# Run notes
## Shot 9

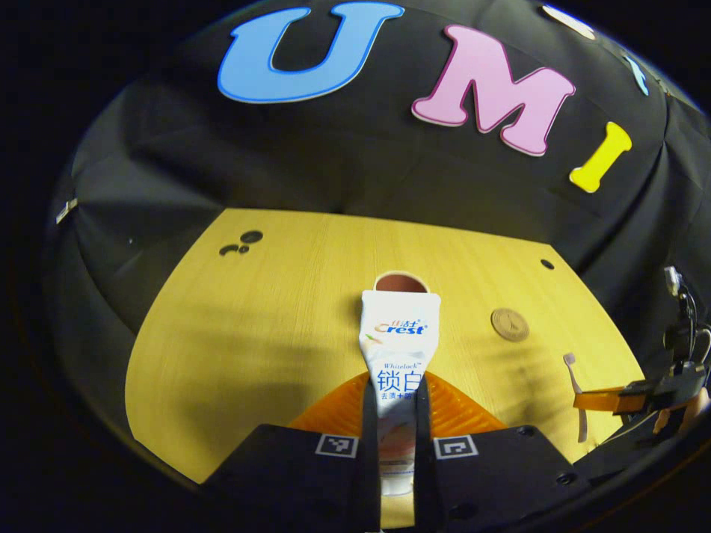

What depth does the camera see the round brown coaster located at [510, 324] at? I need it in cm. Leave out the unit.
37
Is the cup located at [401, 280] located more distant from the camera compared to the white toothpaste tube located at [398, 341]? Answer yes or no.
yes
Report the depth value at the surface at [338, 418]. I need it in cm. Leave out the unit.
9
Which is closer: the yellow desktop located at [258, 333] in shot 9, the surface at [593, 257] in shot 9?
yellow desktop located at [258, 333] in shot 9
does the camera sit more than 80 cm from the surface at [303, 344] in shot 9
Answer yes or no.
no
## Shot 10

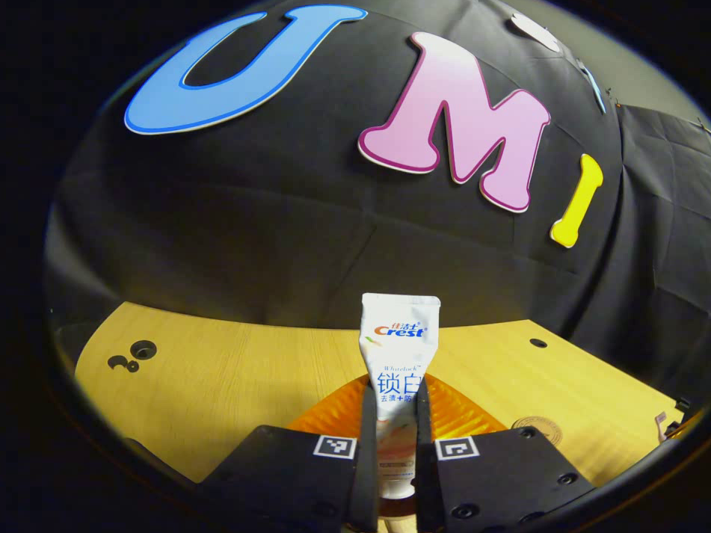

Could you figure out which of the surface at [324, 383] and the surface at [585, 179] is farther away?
surface at [585, 179]
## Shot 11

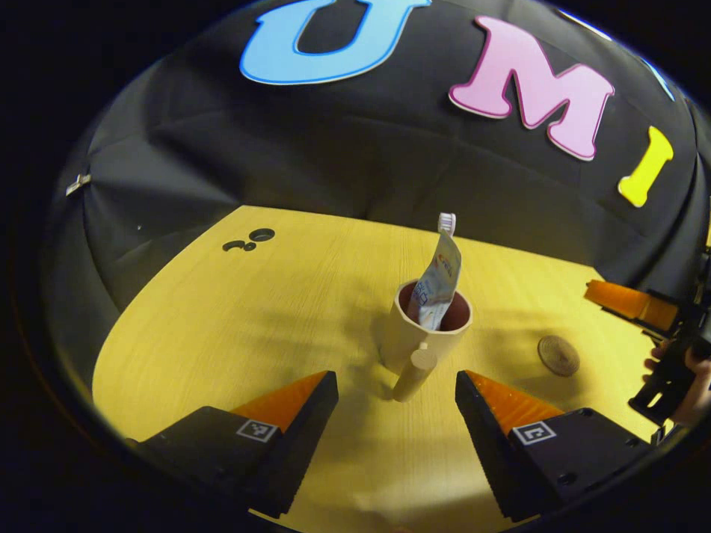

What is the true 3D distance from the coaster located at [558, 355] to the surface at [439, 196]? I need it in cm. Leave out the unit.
39
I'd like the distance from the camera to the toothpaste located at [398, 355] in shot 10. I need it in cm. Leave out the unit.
12
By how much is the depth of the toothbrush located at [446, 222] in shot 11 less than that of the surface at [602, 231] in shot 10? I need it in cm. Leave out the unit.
28
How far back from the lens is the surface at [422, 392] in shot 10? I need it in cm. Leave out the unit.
11
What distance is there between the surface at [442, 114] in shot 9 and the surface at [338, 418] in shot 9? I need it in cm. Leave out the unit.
51
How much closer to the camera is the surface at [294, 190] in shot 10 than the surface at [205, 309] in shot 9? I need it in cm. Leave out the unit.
6
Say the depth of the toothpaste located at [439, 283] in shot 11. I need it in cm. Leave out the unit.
18
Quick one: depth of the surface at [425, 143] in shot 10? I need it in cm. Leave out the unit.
27
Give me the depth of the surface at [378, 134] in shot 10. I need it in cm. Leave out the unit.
25
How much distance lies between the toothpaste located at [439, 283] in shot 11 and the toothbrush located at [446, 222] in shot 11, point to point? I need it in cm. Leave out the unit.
6
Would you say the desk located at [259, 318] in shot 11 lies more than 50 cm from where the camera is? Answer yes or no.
no
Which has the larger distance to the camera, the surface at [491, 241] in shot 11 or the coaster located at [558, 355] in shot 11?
surface at [491, 241] in shot 11
